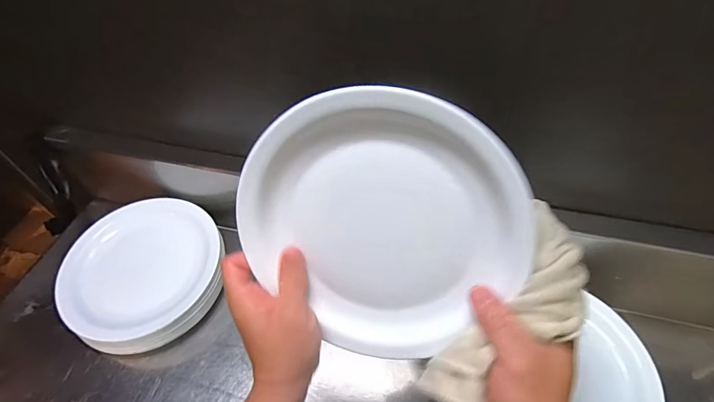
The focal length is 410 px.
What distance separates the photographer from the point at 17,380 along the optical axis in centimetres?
54.3

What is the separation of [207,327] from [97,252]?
205 millimetres

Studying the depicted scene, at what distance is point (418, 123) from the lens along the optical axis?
0.28 metres

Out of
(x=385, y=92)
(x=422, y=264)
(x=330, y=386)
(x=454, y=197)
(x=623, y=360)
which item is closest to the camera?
(x=385, y=92)

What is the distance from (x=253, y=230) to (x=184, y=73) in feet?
2.00

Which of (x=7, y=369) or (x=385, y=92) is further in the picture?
(x=7, y=369)

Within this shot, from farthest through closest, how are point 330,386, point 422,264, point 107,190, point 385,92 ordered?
point 107,190 > point 330,386 > point 422,264 > point 385,92

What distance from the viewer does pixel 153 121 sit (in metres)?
0.79

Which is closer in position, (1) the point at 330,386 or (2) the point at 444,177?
(2) the point at 444,177

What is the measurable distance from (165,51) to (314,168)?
63.0 cm

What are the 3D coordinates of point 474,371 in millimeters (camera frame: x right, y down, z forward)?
(84, 122, 293)

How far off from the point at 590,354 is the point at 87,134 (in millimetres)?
814

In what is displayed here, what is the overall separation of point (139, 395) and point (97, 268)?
0.20m

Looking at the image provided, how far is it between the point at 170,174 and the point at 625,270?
72.5cm

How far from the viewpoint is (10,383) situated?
1.770 feet

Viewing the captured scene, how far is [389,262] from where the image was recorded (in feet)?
1.16

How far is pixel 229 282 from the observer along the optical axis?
342 millimetres

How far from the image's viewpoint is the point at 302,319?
1.092 feet

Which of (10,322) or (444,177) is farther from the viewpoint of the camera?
(10,322)

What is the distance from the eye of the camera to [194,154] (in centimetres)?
87.4

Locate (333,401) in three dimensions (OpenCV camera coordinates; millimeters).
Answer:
(-31, 264, 535)

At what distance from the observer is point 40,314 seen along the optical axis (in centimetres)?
60.1

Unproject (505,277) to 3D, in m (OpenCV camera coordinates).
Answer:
(0.111, 0.057, 0.303)
